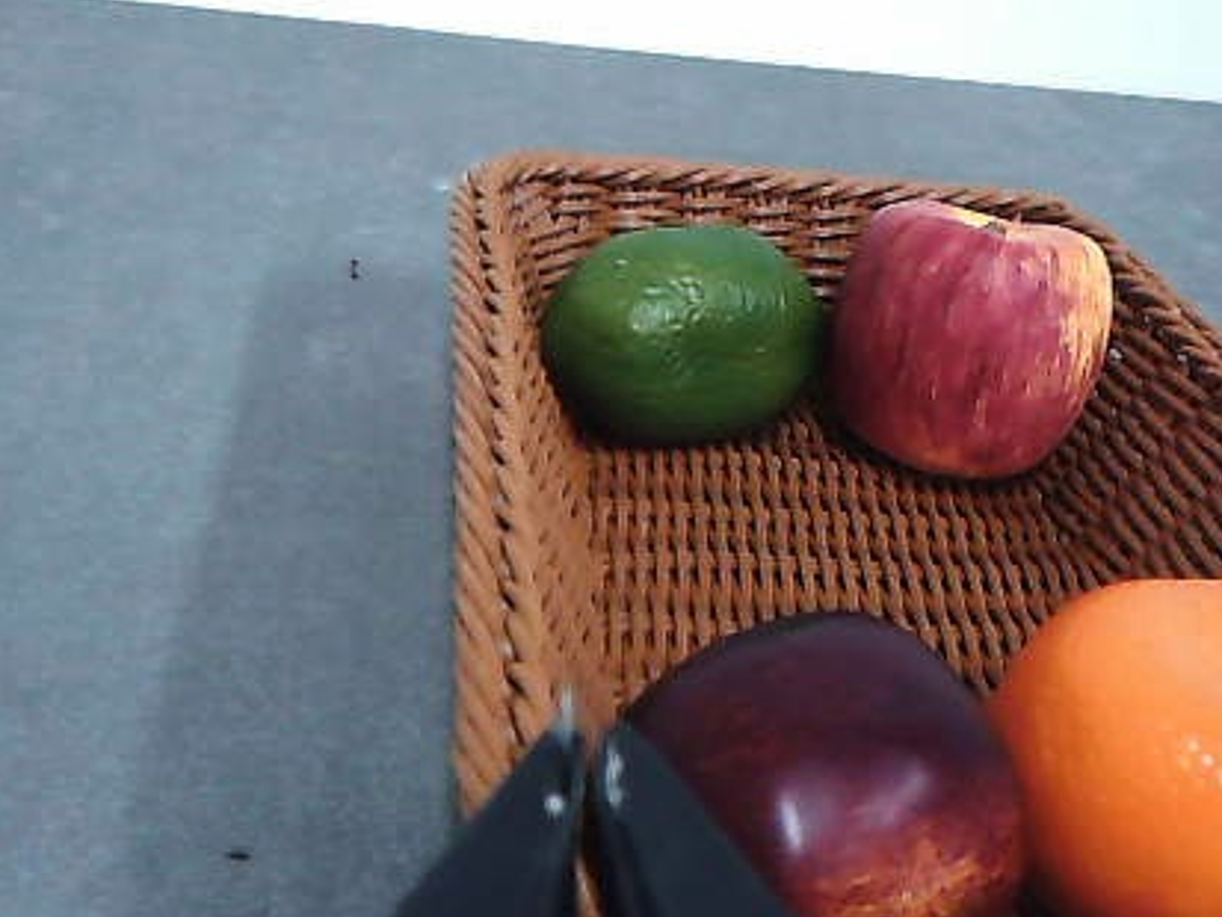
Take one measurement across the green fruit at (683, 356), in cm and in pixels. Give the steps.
True size ≈ 5.8 cm
Opposite edges: (683, 226), (683, 445)
Size in pixels = 445 - 226 = 219 px
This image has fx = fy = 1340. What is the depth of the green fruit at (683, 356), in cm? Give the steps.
Distance = focal length × true size / size in pixels = 1340 × 5.8 / 219 = 35.5 cm
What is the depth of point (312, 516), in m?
0.345
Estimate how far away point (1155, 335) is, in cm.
35.9
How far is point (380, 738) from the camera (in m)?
0.284
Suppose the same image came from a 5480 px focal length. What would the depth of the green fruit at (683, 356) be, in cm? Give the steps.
Distance = focal length × true size / size in pixels = 5480 × 5.8 / 219 = 145.1 cm
